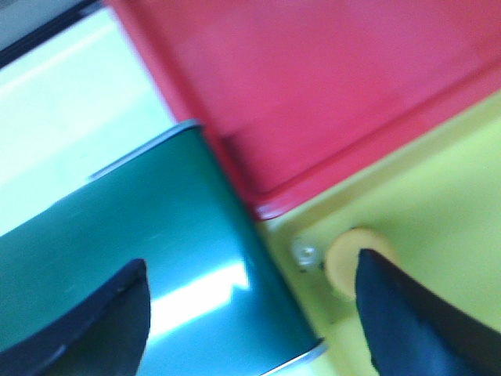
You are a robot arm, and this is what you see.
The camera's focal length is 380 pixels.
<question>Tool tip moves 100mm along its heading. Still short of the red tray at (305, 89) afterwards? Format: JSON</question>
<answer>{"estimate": true}</answer>
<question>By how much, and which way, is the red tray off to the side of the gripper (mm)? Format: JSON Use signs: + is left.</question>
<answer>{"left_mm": -41}</answer>
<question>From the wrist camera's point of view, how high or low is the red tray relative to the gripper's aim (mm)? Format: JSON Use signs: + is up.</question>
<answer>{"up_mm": 30}</answer>
